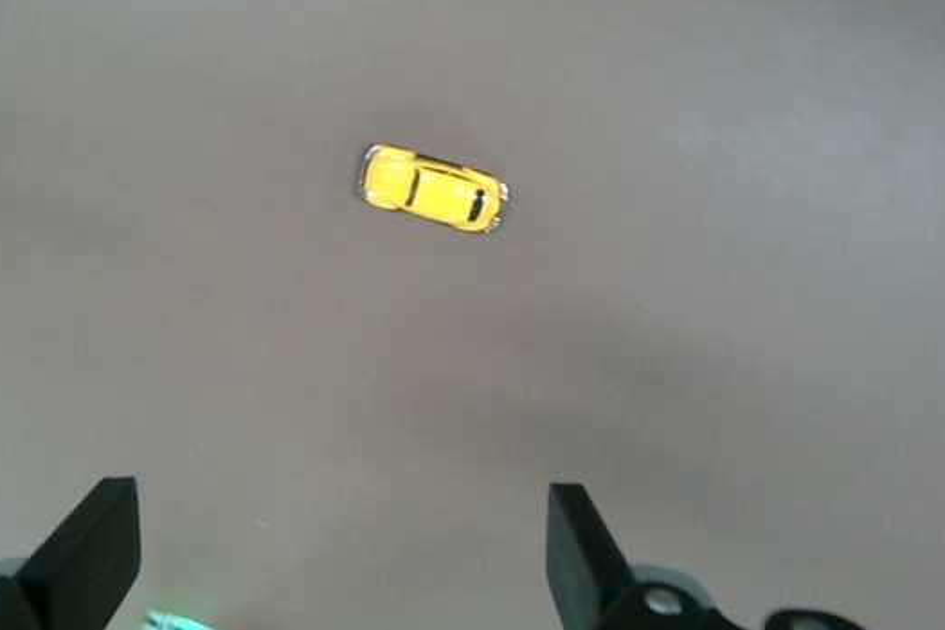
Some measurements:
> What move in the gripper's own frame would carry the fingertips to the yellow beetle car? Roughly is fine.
Go 2cm to the right, 7cm up and 37cm forward.
